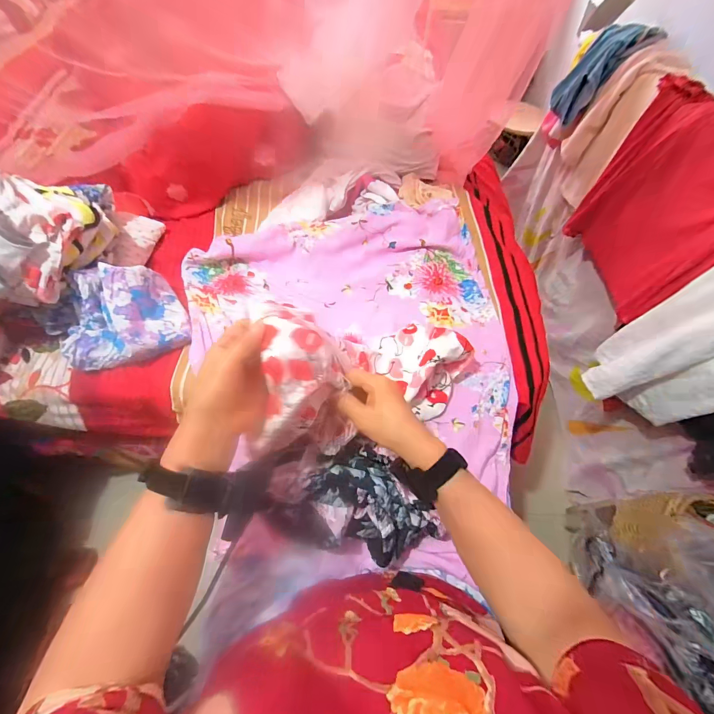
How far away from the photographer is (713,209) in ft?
1.95

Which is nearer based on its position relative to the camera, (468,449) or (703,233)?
(468,449)

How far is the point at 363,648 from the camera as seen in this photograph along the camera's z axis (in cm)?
29.0

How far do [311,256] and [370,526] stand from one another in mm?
499

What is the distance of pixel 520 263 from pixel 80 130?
3.768 ft

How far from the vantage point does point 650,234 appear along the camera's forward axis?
0.72 meters

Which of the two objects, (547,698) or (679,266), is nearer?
(547,698)

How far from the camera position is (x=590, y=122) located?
0.88 meters

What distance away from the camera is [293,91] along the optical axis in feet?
2.39

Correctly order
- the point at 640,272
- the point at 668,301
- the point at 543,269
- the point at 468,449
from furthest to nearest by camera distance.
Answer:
the point at 543,269, the point at 640,272, the point at 668,301, the point at 468,449

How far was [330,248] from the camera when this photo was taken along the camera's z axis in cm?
68.6

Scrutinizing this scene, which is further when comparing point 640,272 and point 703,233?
point 640,272

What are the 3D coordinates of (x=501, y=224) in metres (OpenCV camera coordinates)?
(0.315, -0.290, 0.744)

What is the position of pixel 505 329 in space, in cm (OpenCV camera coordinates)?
(27.6, -5.2, 63.3)

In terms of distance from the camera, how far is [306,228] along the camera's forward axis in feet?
2.28

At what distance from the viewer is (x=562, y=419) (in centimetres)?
101.0

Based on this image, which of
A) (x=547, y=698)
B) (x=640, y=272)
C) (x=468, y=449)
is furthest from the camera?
(x=640, y=272)

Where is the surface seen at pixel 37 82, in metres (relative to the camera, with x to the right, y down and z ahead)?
(-0.916, -0.788, 0.977)

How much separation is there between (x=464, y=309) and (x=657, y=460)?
0.51 meters

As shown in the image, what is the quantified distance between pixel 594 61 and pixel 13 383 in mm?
1415

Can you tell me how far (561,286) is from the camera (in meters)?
1.04

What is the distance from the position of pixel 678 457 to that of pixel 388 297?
628 mm

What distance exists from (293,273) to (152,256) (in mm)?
293
